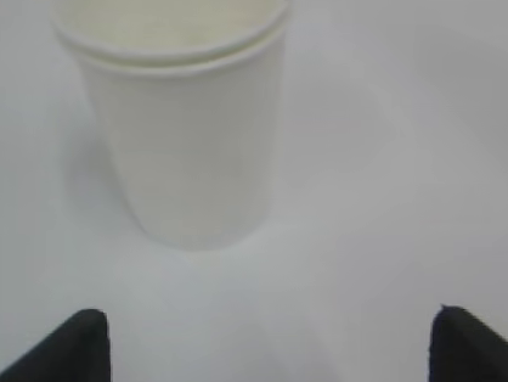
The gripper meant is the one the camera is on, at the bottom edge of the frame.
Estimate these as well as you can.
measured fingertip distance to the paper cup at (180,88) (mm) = 72
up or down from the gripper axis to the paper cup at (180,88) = up
